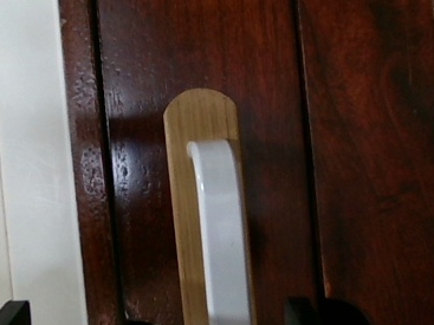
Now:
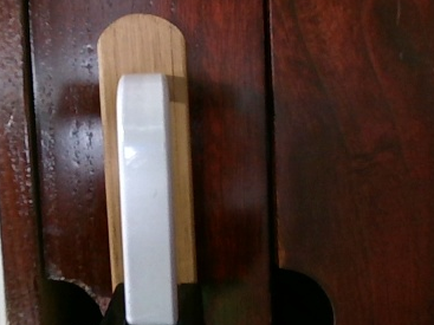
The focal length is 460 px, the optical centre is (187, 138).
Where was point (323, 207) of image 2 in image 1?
[359, 242]
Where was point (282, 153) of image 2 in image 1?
[321, 198]
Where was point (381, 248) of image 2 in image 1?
[410, 275]
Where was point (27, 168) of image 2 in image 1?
[107, 224]
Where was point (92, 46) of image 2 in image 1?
[159, 116]
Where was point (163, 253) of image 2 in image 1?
[239, 291]
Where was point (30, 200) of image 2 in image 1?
[110, 251]
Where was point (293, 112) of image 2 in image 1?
[329, 163]
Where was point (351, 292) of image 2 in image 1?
[387, 314]
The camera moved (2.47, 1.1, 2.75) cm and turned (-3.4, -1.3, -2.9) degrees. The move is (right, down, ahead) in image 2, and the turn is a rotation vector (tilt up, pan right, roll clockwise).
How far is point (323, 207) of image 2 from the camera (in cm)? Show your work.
Same point in image 1: (359, 242)
Lens distortion: small
With the camera's turn undone = (359, 242) rotated by (3.4, 1.3, 2.9) degrees = (364, 223)
Parallax in x = 364 - 323 = 41 px
Pixels from centre = 364 - 187 = 177 px
Depth = (focal length · move right - pixels from centre · move ahead) / parallax = (460 · 2.47 - 177 · 2.75) / 41 = (1136.2 - 486.75) / 41 = 649.45 / 41 = 15.8 cm
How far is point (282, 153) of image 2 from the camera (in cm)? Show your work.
Same point in image 1: (321, 198)
Lens distortion: small
With the camera's turn undone = (321, 198) rotated by (3.4, 1.3, 2.9) degrees = (329, 178)
Parallax in x = 329 - 282 = 47 px
Pixels from centre = 329 - 187 = 142 px
Depth = (focal length · move right - pixels from centre · move ahead) / parallax = (460 · 2.47 - 142 · 2.75) / 47 = (1136.2 - 390.5) / 47 = 745.7 / 47 = 15.9 cm
